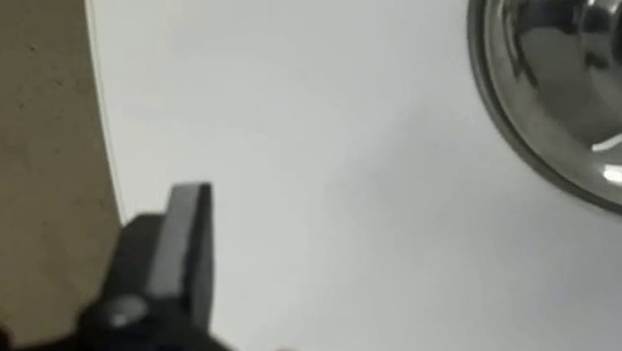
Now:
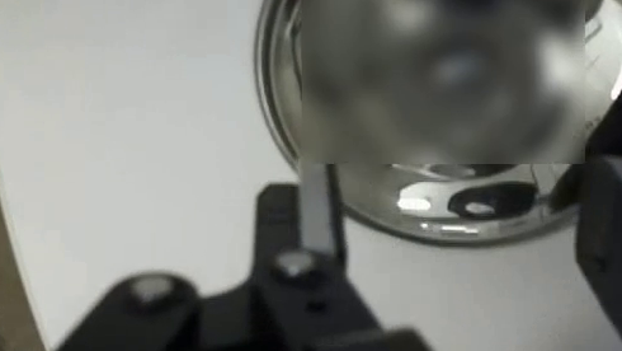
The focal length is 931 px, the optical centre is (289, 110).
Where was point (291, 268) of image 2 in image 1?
on the gripper
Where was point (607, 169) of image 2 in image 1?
moved
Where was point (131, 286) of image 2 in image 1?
on the gripper
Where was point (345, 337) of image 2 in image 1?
on the gripper
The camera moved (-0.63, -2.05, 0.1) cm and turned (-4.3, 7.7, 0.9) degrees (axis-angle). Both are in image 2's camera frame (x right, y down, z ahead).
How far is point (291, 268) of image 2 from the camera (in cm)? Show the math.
Match in image 1: it moves with the camera, so can't triangulate
Estimated depth: about 12.3 cm
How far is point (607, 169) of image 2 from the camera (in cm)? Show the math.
Match in image 1: it moved, so can't triangulate
Estimated depth: about 16.3 cm
